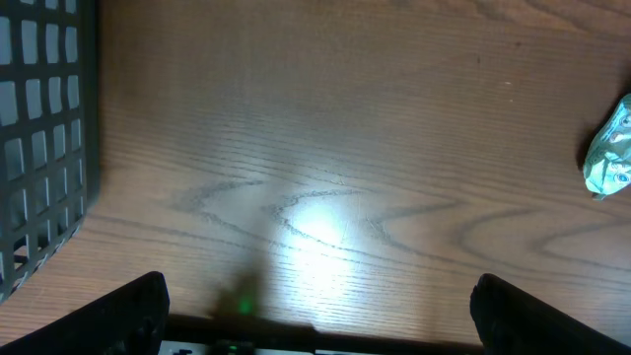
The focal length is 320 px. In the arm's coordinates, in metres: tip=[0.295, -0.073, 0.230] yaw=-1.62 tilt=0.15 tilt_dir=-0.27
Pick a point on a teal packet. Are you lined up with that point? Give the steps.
Teal packet: pixel (607, 161)
Spot straight below the gripper: (309, 138)
Error right in the picture ≈ 0.280 m
Error up in the picture ≈ -0.010 m
Picture right, in the arm's axes = (cos(yaw), sin(yaw)) = (cos(-1.62), sin(-1.62)) = (-0.049, -0.999)
Picture up, in the arm's axes = (-sin(yaw), cos(yaw)) = (0.999, -0.049)
Move = error right × picture right + error up × picture up = 0.280 × (-0.049, -0.999) + (-0.010) × (0.999, -0.049) = (-0.024, -0.279) m
New position = tip + move = (0.295, -0.073) + (-0.024, -0.279) = (0.271, -0.352) m
Length of the move = √((-0.024)² + (-0.279)²) = 0.280 m
Lined up (within 0.02 m)? 0.280 ≥ 0.02, so no
